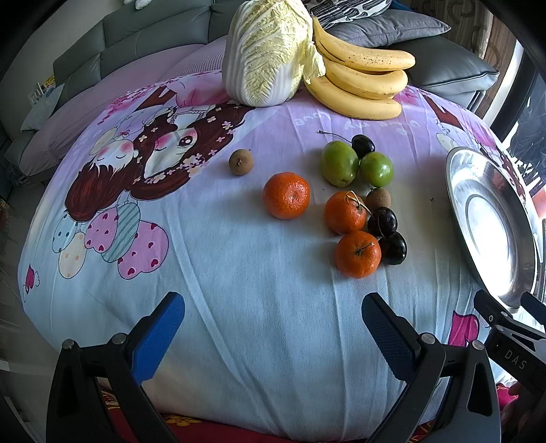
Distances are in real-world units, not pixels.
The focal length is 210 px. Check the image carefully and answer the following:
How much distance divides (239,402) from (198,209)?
0.18 m

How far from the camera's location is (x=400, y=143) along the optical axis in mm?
222

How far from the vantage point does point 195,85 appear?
32.0 centimetres

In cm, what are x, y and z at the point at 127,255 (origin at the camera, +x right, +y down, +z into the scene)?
(-14.9, 2.2, 17.8)

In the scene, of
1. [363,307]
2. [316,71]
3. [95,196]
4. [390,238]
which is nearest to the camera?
[363,307]

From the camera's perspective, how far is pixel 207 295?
160 mm

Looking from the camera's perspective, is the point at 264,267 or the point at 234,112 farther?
the point at 234,112

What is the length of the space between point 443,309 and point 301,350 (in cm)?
13.8

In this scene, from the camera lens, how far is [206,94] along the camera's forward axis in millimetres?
296

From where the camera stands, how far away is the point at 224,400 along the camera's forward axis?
12.1 centimetres

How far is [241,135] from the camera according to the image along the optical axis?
23.7 centimetres

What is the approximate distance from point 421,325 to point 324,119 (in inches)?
10.39

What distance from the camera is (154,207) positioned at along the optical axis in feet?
0.66

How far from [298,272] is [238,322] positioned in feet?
0.20

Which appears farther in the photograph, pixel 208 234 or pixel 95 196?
pixel 95 196

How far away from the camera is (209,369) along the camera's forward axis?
0.13m

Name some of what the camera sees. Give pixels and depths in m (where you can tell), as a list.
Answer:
- pale napa cabbage (266,51)
- cartoon-print cloth (239,272): 0.167 m

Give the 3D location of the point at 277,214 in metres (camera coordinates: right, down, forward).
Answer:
(0.004, -0.016, 0.174)
